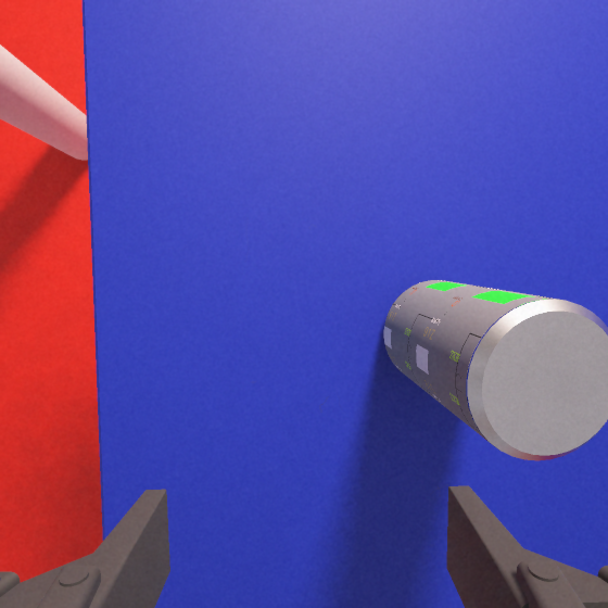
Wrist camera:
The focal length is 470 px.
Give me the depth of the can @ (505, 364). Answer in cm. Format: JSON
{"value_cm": 18.0}
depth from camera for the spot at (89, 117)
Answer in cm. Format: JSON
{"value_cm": 26.4}
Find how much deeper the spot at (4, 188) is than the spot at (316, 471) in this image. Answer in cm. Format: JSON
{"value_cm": 72.4}
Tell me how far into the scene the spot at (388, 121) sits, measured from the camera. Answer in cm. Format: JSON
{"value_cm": 28.4}
